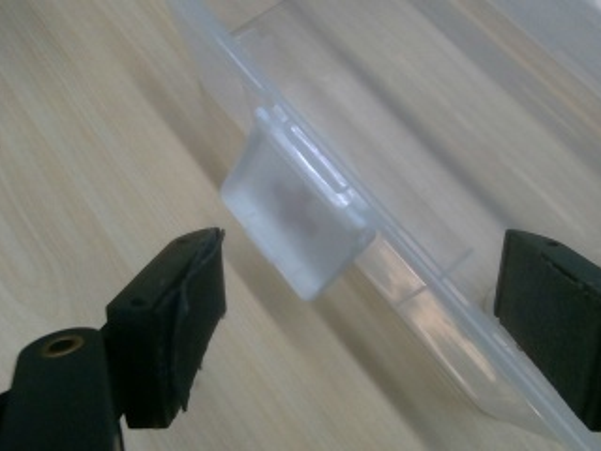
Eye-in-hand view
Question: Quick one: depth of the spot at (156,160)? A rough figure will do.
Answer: 26 centimetres

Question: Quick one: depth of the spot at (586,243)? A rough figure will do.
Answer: 24 centimetres

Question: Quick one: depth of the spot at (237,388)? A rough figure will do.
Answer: 22 centimetres

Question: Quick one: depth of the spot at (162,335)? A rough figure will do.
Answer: 7 centimetres

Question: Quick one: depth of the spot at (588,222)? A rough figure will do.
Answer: 24 centimetres

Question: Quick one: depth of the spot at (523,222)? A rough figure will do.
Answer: 24 centimetres

